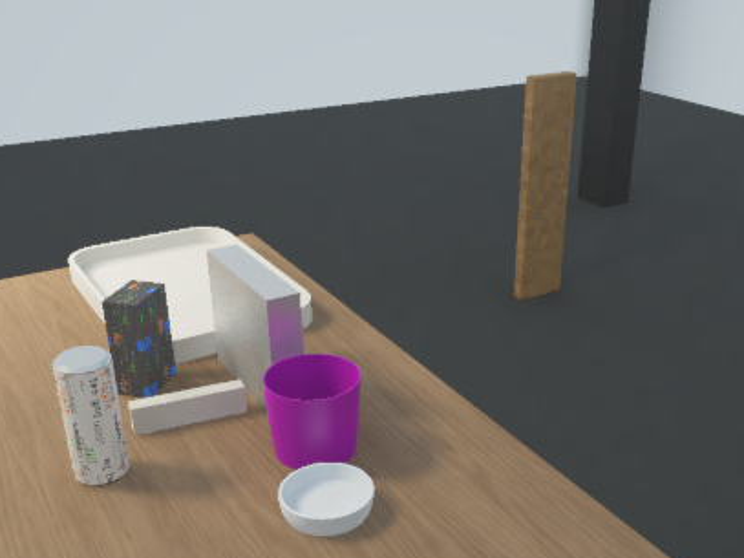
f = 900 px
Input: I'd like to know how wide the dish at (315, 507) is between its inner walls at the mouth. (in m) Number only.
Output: 0.085
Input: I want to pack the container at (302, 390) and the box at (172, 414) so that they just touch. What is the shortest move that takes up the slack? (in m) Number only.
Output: 0.065
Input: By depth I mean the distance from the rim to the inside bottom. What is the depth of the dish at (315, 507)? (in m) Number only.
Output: 0.018
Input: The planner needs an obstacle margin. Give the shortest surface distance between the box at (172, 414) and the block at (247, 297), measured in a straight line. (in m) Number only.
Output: 0.016
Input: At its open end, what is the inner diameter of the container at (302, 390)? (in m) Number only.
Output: 0.097
